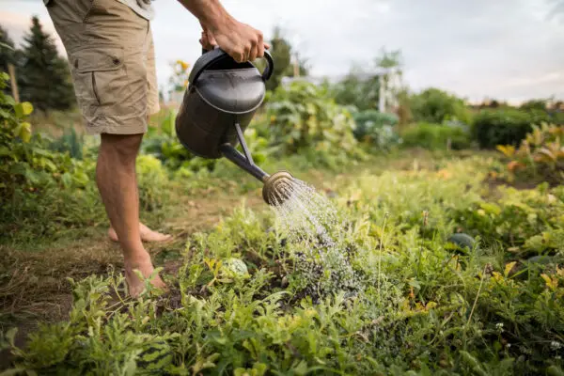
The range from the camera to the metal watering can is 1.24m.
As far as I can tell, the wooden stake at <13, 82> is 3.83m from the camera.
Looking through the camera, the surface at <430, 138> is about 4.90m away.
The depth of the surface at <86, 89> is 1.19m.
The surface at <123, 200> has a depth from the camera of 1.26m.
Taking depth into account, the wooden stake at <13, 82> and the metal watering can at <227, 116> are 3.41m apart.
